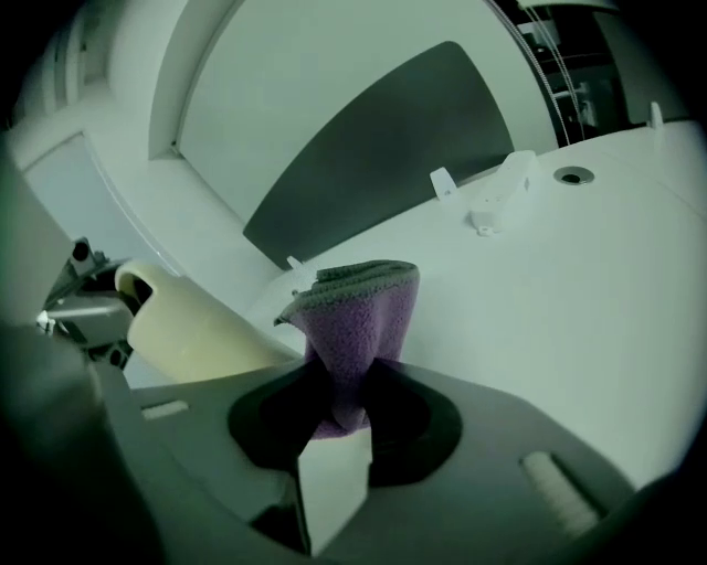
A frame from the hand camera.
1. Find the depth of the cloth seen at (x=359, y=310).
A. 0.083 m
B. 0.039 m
A
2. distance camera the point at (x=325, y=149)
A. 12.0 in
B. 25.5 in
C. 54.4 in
A
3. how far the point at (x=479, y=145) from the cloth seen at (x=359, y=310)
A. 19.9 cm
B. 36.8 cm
B
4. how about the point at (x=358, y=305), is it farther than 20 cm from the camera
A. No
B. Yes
A
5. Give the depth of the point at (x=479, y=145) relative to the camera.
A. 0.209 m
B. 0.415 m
A
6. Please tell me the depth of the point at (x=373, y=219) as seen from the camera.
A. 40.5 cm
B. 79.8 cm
A
